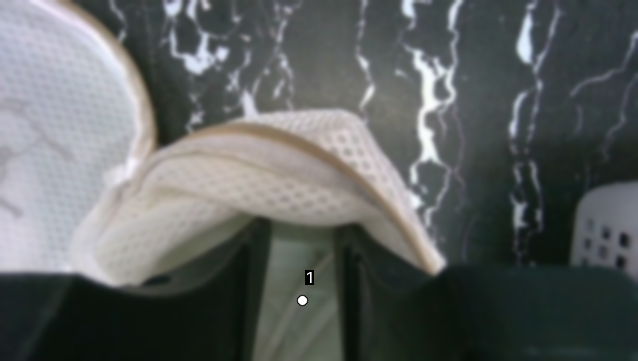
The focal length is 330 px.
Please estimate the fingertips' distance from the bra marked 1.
2 inches
